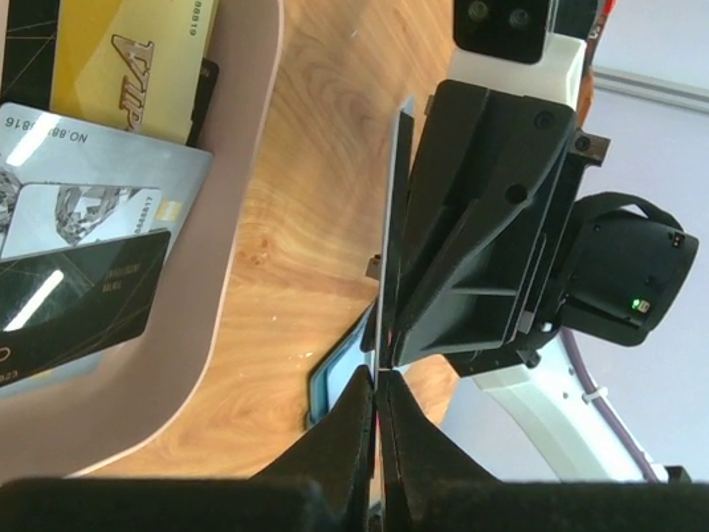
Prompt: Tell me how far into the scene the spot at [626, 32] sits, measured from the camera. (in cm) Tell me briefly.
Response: Depth: 84.2 cm.

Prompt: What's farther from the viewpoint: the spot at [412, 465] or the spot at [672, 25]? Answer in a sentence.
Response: It would be the spot at [672, 25].

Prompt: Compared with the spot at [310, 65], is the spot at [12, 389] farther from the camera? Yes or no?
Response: no

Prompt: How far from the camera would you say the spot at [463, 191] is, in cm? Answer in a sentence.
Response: Its depth is about 22.8 cm.

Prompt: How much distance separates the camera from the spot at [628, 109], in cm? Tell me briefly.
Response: 96.2 cm, roughly.

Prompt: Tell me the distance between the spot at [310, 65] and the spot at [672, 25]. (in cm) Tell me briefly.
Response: roughly 70.0 cm

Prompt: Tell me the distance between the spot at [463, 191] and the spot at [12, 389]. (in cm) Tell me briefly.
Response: About 18.2 cm, straight-line.

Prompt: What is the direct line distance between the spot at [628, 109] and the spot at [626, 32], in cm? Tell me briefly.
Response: Estimated: 15.7 cm.

